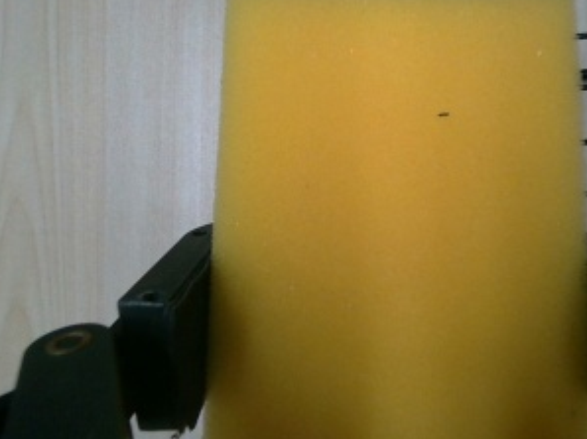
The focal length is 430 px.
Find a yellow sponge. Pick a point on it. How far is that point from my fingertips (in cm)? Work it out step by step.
Where the fingertips would meet: pixel (377, 239), depth ~ 11.2 cm
Yellow sponge: pixel (400, 237), depth ~ 7.4 cm
Ahead = object depth - fingertip depth = 7.4 - 11.2 = -3.8 cm
Right of the fingertips ~ 0.1 cm
Down from the fingertips ~ -0.3 cm
Straight-line distance = sqrt(ahead**2 + right**2 + down**2) = sqrt((-3.8)**2 + 0.1**2 + (-0.3)**2) = 3.8 cm
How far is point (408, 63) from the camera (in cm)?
7.6
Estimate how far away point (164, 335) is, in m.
0.065
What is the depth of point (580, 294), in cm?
7.6
